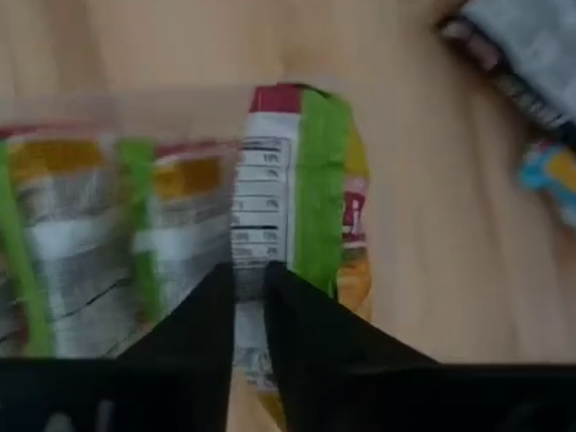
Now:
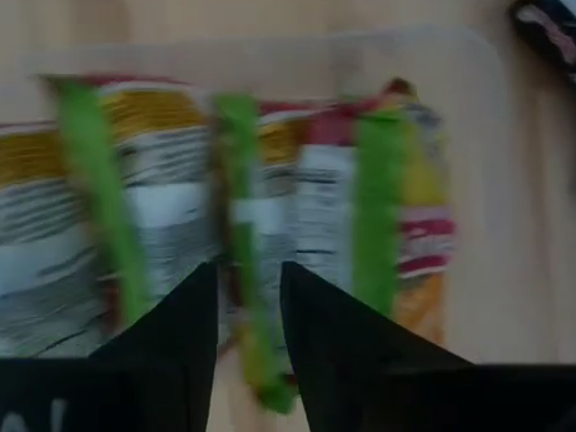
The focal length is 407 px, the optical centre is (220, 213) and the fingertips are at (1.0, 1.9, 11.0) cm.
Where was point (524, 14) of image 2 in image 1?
[447, 31]
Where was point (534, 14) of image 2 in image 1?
[455, 30]
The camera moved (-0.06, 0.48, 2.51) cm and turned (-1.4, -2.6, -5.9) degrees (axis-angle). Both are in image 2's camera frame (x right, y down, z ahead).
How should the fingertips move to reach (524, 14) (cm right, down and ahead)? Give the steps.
In image 1: (447, 31)
Lens distortion: small
Corrected for the turn = (447, 31) rotated by (1.4, 2.6, 5.9) degrees = (493, 40)
Shift in x = 493 - 524 = -31 px
Pixels from centre = 493 - 220 = 273 px
Depth = (focal length × move right - pixels from centre × move ahead) / shift = (407 × (-0.06) - 273 × 2.51) / (-31) = (-24.42 - 685.23) / (-31) = -709.65 / (-31) = 22.9 cm
Right of the camera ≈ 17.4 cm
Down from the camera ≈ -11.4 cm
From the fingertips = (right, down, depth) - fingertips = (17.4, -11.4, 22.9) - (1.0, 1.9, 11.0) = (16.4, -13.3, 11.9) cm
Between the fingers? no
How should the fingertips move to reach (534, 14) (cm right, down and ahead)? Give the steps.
In image 1: (455, 30)
Lens distortion: small
Corrected for the turn = (455, 30) rotated by (1.4, 2.6, 5.9) degrees = (502, 40)
Shift in x = 502 - 534 = -32 px
Pixels from centre = 502 - 220 = 282 px
Depth = (focal length × move right - pixels from centre × move ahead) / shift = (407 × (-0.06) - 282 × 2.51) / (-32) = (-24.42 - 707.82) / (-32) = -732.24 / (-32) = 22.9 cm
Right of the camera ≈ 17.9 cm
Down from the camera ≈ -11.4 cm
From the fingertips = (right, down, depth) - fingertips = (17.9, -11.4, 22.9) - (1.0, 1.9, 11.0) = (16.9, -13.3, 11.9) cm
Between the fingers? no
